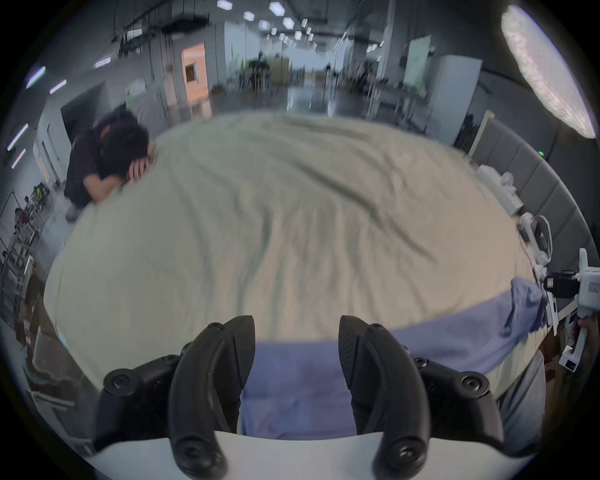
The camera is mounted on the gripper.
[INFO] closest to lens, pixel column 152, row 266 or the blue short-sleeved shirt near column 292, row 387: The blue short-sleeved shirt near column 292, row 387
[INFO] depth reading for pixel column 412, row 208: 0.34 m
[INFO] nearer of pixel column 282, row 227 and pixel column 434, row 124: Pixel column 282, row 227
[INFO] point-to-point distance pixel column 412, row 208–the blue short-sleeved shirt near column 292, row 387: 0.39 m
